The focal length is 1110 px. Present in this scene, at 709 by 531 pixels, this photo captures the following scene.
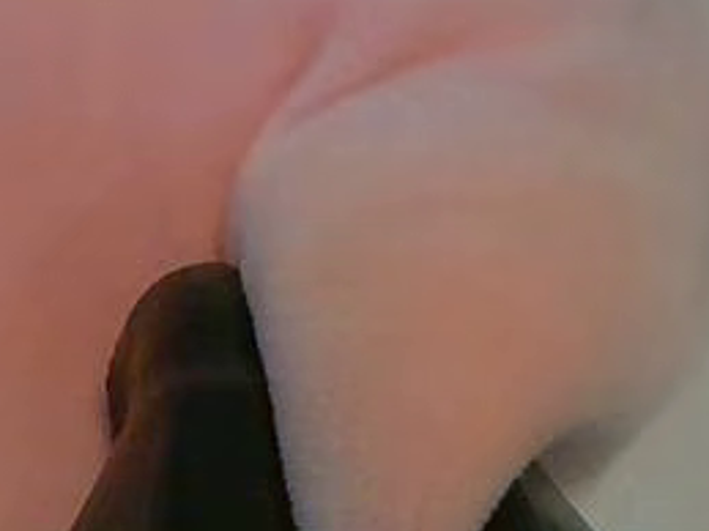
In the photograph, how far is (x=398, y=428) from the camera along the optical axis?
0.069 metres

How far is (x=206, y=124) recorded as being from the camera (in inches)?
4.25

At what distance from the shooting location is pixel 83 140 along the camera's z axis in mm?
103

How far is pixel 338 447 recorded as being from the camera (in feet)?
0.221

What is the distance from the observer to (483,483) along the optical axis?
68 mm

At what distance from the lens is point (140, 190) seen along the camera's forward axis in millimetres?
104

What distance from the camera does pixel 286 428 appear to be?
68 mm
